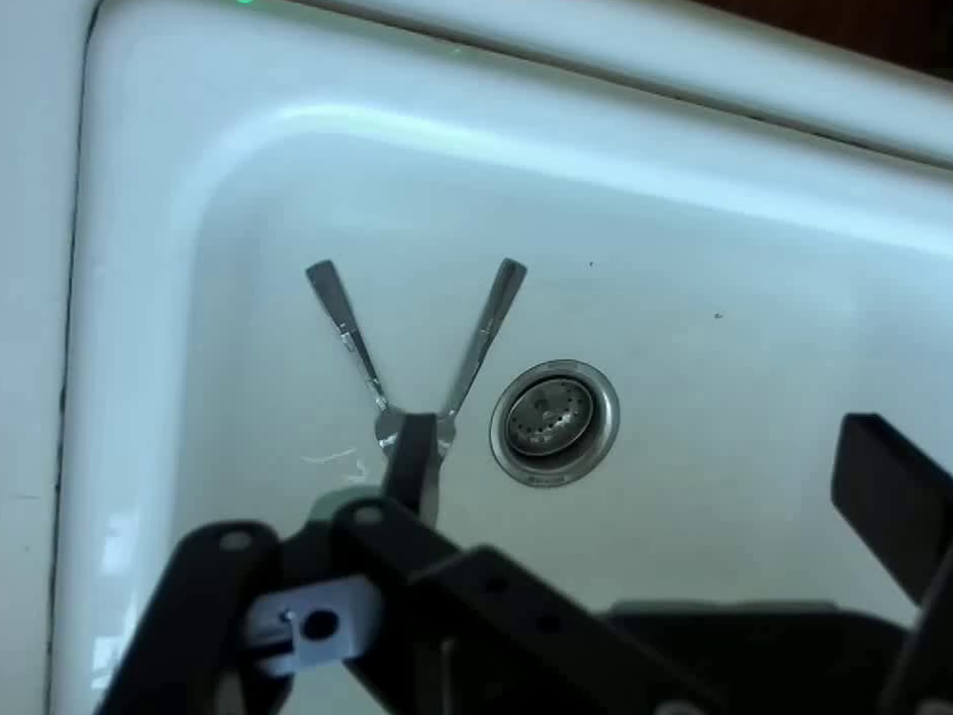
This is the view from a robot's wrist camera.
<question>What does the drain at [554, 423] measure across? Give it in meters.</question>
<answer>About 0.114 meters across.</answer>
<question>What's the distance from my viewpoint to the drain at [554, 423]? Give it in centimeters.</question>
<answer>I'd say 62.3 centimeters.</answer>
